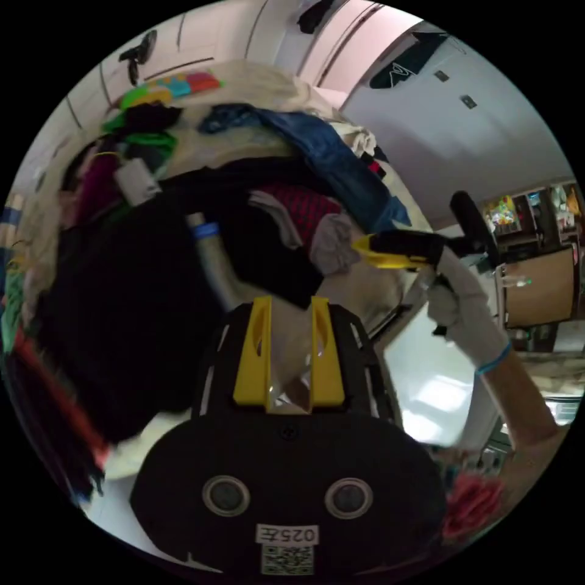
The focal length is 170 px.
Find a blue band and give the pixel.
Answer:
(206,231)

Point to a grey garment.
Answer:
[331,244]

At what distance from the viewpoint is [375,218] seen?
40.0 centimetres

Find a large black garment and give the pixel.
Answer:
(128, 317)
